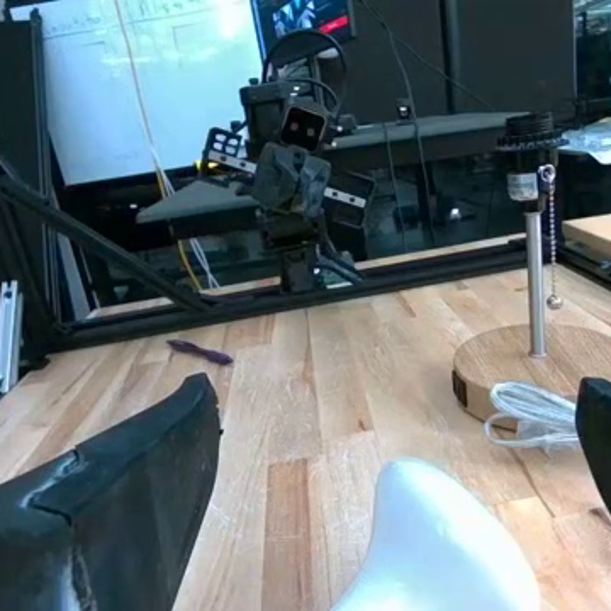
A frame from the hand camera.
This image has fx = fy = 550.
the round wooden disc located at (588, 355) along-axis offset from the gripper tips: 0.308 metres
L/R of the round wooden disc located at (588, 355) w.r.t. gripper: Right
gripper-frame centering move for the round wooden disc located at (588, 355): Right 0.180 metres and down 0.137 metres
